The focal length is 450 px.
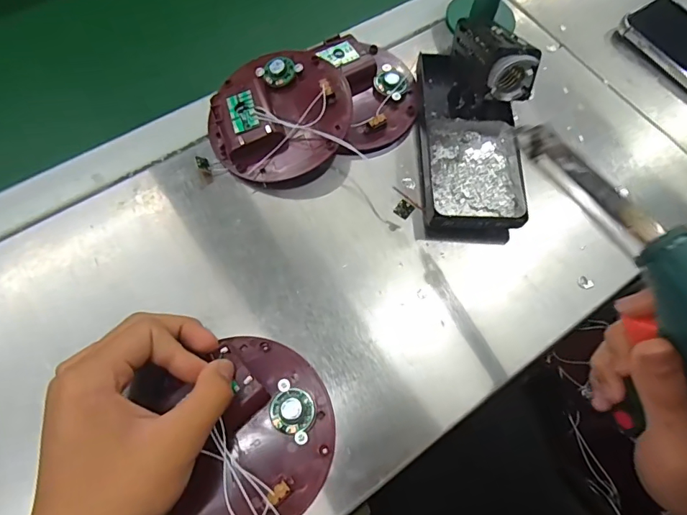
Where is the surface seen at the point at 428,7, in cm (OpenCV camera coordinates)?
(8.7, -25.6, 45.9)

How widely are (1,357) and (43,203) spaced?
119 millimetres

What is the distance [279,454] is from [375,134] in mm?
263

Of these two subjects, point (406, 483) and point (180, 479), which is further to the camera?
point (406, 483)

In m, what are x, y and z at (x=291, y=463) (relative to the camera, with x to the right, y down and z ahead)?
(-0.033, 0.130, 0.284)

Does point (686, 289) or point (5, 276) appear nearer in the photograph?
point (686, 289)

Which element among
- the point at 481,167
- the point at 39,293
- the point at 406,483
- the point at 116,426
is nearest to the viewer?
the point at 116,426

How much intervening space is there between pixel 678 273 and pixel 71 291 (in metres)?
0.367

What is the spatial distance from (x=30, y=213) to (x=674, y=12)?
24.63 inches

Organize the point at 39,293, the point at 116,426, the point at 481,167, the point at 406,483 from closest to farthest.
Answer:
the point at 116,426 < the point at 39,293 < the point at 481,167 < the point at 406,483

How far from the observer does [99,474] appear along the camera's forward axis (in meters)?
0.212

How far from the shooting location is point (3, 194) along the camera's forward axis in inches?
13.60

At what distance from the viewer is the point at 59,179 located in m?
0.354

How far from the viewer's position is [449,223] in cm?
34.3

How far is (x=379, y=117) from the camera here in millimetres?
381

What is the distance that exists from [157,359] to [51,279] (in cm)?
13.3

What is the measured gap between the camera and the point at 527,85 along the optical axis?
0.296 meters

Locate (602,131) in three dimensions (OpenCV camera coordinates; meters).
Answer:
(0.251, -0.122, 0.436)

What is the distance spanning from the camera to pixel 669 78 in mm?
441

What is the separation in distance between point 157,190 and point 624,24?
47.5 centimetres

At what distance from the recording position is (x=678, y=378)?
0.692 ft

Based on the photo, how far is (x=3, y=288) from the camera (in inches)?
12.69

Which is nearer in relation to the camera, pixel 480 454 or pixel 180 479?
pixel 180 479
